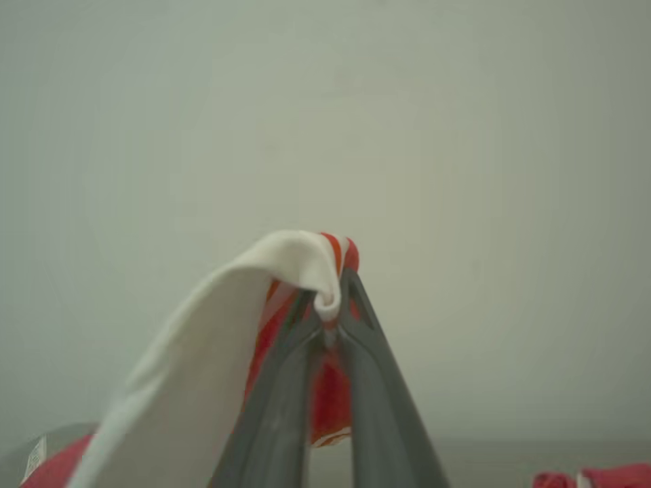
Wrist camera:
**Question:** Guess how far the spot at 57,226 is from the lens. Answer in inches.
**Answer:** The camera is 21.8 in from the spot at 57,226.

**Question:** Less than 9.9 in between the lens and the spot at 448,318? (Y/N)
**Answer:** N

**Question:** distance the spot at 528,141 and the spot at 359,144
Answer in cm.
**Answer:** 21.1 cm

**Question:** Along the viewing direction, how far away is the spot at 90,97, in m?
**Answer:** It's 0.510 m away.

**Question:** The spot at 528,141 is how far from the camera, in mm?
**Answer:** 398 mm or so.

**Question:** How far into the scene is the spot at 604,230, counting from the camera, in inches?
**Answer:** Roughly 15.7 in.

